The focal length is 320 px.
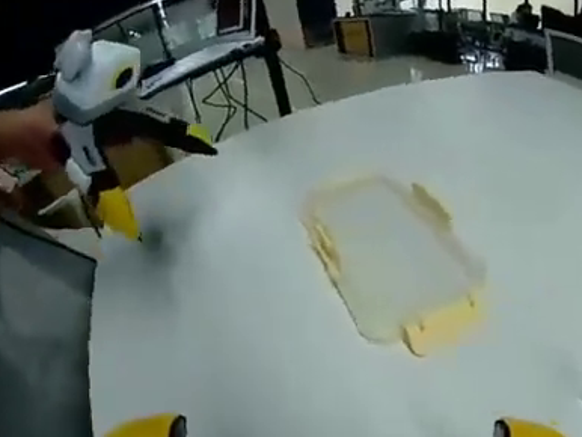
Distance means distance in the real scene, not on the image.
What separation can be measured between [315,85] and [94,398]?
3925mm

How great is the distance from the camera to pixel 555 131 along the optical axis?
0.382m

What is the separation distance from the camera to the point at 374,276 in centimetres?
23.8

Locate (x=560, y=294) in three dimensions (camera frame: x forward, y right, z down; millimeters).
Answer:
(176, 208, 51)

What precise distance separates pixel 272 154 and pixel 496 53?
4.926 m

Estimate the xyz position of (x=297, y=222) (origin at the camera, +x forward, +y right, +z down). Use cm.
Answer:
(31.5, 0.7, 0.4)

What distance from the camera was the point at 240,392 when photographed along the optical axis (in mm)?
187

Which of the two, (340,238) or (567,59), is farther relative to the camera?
(567,59)

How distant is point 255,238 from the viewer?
311 millimetres

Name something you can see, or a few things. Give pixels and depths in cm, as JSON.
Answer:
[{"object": "stand", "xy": [276, 76], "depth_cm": 80.3}, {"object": "yellow latch", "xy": [442, 324], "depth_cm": 18.4}]

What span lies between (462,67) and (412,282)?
4.758 meters

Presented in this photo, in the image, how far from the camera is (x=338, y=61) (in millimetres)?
4705

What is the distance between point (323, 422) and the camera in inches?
6.26

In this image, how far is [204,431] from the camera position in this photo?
0.552 ft

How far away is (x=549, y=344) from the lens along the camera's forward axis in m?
0.151

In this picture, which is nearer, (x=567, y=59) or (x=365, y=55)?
(x=567, y=59)

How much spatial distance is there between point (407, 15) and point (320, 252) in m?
5.355
